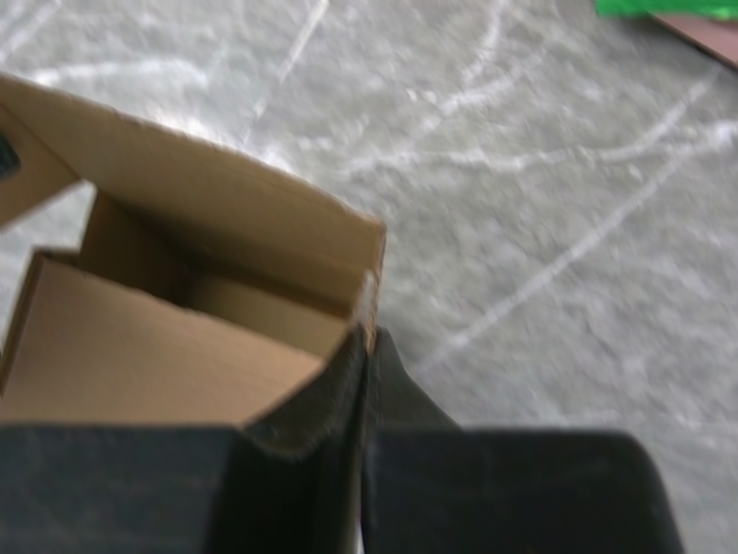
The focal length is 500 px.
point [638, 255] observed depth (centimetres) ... 26.8
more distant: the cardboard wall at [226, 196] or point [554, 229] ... point [554, 229]
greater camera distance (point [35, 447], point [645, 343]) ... point [645, 343]
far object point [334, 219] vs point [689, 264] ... point [689, 264]
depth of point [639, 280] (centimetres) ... 26.7
